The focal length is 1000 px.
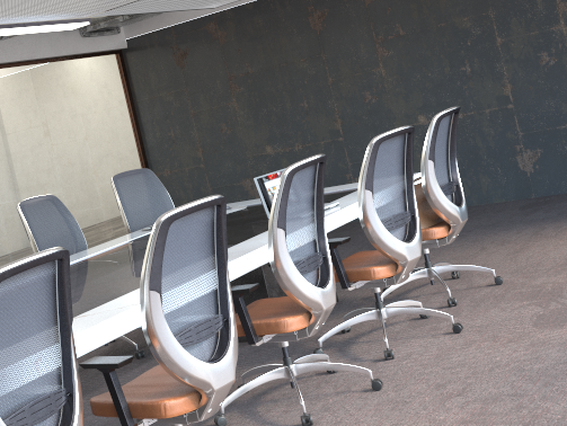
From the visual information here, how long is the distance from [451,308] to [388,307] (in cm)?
61

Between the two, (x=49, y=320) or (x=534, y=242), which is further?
(x=534, y=242)

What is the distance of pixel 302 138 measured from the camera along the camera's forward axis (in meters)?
10.8

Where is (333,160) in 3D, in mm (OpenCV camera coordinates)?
(518, -557, 10661)

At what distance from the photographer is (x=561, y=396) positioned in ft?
14.3

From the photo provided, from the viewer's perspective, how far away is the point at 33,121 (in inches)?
406

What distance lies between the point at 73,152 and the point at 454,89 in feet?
13.4

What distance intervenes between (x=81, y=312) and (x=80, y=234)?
2.83m

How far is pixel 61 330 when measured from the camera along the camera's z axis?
3.35 meters

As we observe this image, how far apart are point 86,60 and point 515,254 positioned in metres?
5.79

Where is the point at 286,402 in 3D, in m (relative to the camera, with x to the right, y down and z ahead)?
(0.01, 0.92, 5.02)

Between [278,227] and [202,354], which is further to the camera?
[278,227]

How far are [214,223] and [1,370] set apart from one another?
3.59ft

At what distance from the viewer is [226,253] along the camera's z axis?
397cm

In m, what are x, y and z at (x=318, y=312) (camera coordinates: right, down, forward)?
(0.16, 0.46, 4.78)

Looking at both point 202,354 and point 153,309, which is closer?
point 153,309

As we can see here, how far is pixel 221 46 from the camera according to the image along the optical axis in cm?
1102

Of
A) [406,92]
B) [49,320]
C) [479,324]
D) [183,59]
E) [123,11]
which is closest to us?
[49,320]

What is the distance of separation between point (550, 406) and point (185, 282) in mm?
1586

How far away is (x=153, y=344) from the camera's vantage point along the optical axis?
3.70 m

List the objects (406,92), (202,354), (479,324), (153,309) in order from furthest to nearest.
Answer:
(406,92) → (479,324) → (202,354) → (153,309)

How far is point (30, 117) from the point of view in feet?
33.8

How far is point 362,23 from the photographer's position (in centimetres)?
1016
